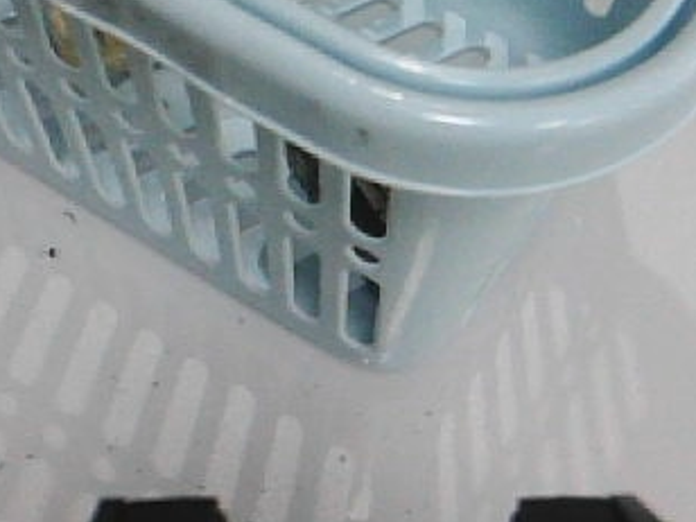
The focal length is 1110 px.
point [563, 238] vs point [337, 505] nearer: Point [337, 505]
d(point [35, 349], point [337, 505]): 11.4 cm
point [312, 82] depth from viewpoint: 20.3 cm
